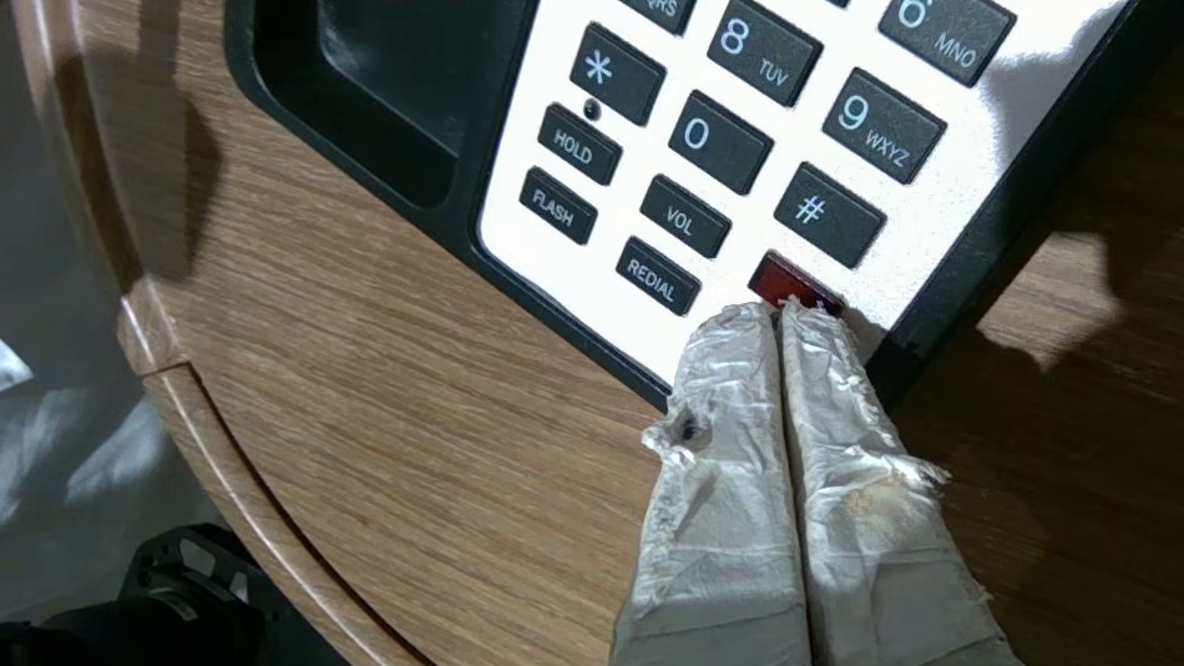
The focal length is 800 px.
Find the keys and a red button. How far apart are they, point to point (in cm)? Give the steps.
Keys: pixel (725, 140), depth ≈ 11.4 cm
Red button: pixel (789, 279), depth ≈ 11.7 cm
Gap across the image ≈ 2.2 cm
Depth gap = 11.7 - 11.4 = 0.3 cm
Straight-line distance = √(gap across the image² + depth gap²) = √(2.2² + 0.3²) = 2.2 cm
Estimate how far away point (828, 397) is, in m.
0.100
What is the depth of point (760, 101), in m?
0.110
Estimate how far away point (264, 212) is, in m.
0.202
